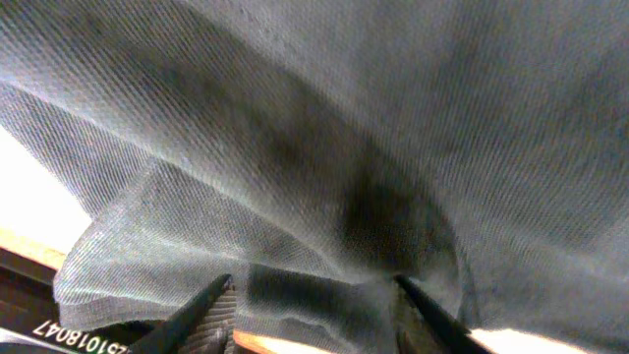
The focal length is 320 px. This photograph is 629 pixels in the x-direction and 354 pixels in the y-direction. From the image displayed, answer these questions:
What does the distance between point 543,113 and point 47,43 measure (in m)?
0.104

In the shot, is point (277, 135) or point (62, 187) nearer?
point (277, 135)

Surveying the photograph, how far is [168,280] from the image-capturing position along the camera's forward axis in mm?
116

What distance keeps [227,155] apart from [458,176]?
0.057 metres

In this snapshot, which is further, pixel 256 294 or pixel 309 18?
pixel 256 294

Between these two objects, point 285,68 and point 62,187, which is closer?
point 285,68

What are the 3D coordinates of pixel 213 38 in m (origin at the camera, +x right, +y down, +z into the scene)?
(-0.022, -0.030, 0.068)

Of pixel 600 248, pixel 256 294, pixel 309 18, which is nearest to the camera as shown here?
pixel 309 18

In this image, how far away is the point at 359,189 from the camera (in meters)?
0.085

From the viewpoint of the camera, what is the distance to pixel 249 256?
0.104 m

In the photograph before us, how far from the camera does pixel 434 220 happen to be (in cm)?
9.0

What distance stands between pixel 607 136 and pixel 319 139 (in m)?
0.063

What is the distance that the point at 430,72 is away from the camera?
2.61 inches

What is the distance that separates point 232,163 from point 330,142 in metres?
0.024

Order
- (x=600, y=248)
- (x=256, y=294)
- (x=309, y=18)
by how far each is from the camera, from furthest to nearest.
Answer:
(x=256, y=294), (x=600, y=248), (x=309, y=18)

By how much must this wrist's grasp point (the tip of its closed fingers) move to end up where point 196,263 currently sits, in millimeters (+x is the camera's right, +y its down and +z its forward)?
(-40, -4, 16)

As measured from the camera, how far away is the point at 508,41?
0.060 meters

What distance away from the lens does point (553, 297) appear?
105 millimetres

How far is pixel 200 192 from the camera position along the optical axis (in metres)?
0.094

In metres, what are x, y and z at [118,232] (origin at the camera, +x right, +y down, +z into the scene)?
(-0.062, 0.017, 0.100)

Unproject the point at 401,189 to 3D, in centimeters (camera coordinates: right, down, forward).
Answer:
(2.3, 0.3, 8.6)

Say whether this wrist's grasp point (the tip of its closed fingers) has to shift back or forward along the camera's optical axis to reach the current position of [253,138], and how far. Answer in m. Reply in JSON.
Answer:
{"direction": "back", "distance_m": 0.020}

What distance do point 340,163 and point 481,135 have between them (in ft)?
0.109

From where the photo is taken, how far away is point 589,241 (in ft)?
0.279

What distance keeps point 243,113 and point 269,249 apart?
0.153 feet

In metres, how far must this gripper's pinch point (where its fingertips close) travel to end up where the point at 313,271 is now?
0.011

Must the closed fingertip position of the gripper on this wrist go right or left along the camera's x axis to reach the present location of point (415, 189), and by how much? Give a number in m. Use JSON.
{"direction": "right", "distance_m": 0.028}
